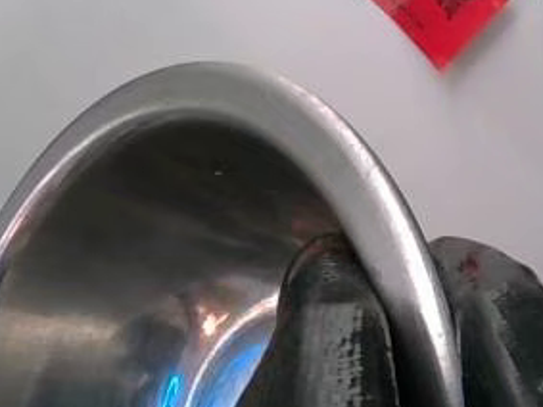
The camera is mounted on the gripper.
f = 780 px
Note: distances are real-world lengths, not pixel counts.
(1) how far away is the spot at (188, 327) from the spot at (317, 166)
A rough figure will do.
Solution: Approx. 80 millimeters.
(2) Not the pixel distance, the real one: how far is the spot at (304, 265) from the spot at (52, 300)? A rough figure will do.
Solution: Approx. 88 millimeters.
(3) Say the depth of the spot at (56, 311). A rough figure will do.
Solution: Approx. 158 millimeters.
